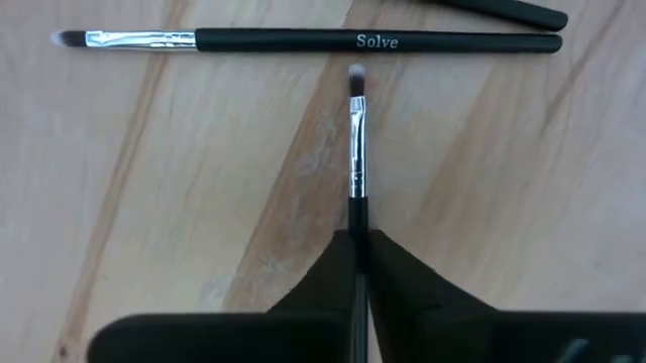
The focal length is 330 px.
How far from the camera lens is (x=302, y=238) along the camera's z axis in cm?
8.9

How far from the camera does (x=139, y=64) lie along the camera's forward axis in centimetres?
7.6

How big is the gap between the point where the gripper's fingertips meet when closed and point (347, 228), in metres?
0.02

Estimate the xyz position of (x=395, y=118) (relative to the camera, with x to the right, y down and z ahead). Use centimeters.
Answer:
(1.8, -1.7, 8.3)

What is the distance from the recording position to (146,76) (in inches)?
3.03

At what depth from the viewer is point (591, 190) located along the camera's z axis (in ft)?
0.28

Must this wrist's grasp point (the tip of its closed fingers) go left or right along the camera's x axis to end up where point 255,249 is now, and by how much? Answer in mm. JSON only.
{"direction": "left", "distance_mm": 29}

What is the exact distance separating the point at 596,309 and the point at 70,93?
0.15 m

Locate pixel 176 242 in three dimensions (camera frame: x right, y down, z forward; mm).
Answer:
(-40, 16, 87)

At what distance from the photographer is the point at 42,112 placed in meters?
0.08

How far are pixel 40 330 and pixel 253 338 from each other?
9.8cm

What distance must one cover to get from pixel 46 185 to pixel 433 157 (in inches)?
3.92

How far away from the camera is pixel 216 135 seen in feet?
0.27

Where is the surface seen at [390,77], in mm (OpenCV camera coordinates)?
(16, -27, 81)

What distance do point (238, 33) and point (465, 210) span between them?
7.2cm

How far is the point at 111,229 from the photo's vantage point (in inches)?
3.39

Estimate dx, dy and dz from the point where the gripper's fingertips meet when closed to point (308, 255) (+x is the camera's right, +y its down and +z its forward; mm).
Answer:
(-15, 1, -19)

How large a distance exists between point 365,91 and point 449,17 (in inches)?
1.02

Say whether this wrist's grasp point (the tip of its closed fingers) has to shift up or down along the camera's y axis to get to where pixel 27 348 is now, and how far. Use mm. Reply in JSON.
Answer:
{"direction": "down", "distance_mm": 29}

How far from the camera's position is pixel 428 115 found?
8.2 centimetres

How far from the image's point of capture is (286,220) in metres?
0.09

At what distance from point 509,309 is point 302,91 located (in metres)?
0.09
